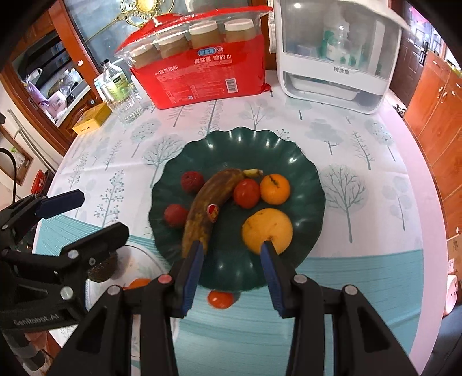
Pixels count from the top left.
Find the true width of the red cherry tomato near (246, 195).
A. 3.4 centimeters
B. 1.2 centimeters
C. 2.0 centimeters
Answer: A
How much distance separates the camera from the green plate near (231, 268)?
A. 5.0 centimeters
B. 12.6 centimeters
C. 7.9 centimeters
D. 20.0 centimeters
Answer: D
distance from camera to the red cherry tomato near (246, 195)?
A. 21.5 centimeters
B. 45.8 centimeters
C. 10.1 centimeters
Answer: A
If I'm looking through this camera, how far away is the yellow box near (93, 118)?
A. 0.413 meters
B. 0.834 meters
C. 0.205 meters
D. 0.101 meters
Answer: A
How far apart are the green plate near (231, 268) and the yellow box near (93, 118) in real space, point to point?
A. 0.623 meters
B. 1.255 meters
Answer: A
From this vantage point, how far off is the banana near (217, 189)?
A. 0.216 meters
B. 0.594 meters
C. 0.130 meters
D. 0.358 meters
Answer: A
